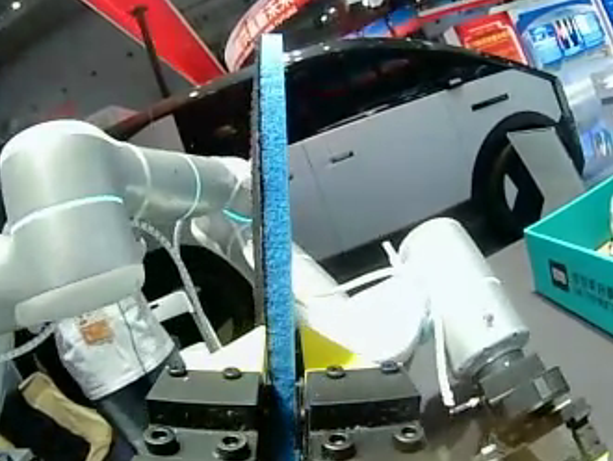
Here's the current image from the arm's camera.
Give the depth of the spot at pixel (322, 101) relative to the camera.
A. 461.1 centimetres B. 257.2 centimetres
B
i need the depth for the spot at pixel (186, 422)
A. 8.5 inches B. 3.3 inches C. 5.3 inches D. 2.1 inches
B
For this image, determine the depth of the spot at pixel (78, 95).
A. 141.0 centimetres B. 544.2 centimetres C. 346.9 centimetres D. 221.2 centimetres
B
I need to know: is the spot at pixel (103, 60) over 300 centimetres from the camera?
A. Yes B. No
A
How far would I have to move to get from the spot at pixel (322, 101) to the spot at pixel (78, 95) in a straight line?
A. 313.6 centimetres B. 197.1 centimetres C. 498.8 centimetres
C
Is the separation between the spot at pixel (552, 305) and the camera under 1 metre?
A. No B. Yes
B
